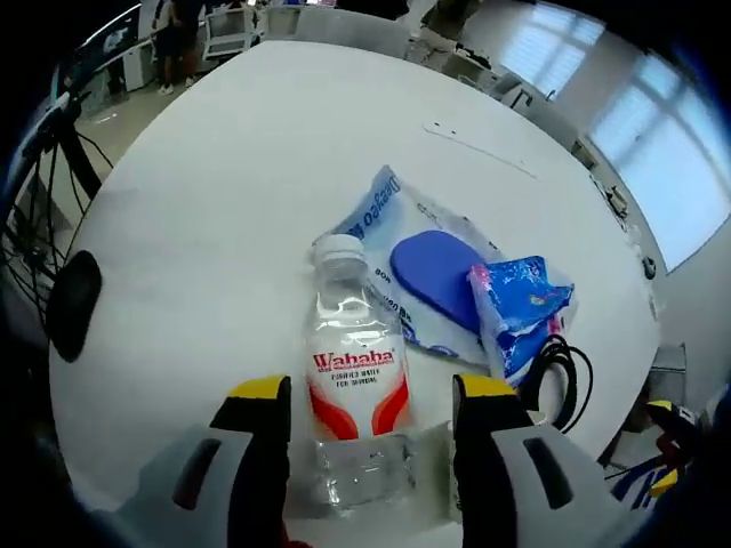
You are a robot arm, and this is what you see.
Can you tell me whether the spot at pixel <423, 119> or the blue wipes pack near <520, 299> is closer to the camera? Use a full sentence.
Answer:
From the camera's viewpoint, the closer of the spot at pixel <423, 119> and the blue wipes pack near <520, 299> is the blue wipes pack near <520, 299>.
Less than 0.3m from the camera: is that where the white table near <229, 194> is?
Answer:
Yes
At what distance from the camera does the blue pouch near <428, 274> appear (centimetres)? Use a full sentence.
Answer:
From where the picture was taken, the blue pouch near <428, 274> is about 18.5cm away.
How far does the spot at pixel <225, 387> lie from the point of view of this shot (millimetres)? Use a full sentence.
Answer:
The depth of the spot at pixel <225, 387> is 120mm.
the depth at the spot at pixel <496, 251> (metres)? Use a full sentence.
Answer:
The distance from the camera to the spot at pixel <496, 251> is 0.219m.
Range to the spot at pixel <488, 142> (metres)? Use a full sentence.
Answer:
Seen from the camera, the spot at pixel <488, 142> lies at a depth of 0.399m.
